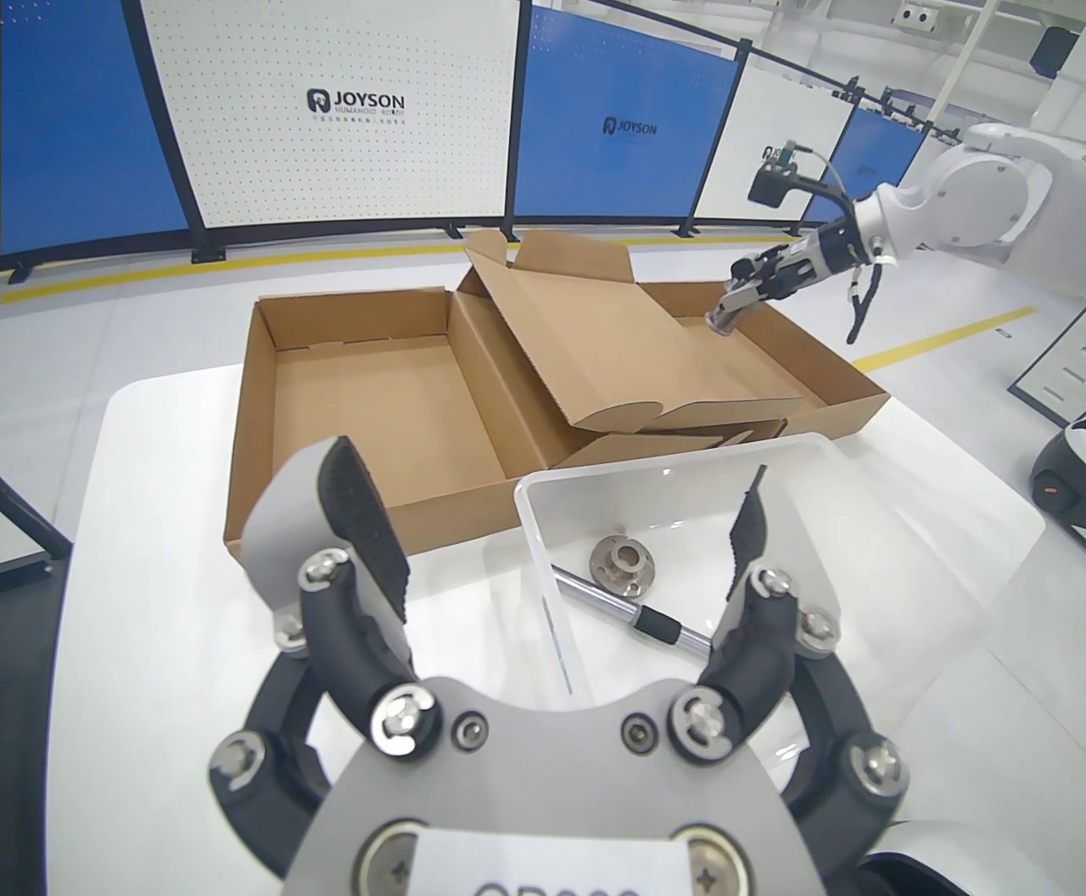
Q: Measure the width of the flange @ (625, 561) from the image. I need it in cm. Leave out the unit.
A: 5.6
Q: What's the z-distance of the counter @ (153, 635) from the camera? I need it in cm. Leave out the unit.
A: 28.1
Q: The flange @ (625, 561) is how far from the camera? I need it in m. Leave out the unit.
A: 0.347
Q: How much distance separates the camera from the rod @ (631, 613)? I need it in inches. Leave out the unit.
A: 12.8
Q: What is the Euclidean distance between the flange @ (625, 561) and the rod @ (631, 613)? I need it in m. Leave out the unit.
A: 0.043
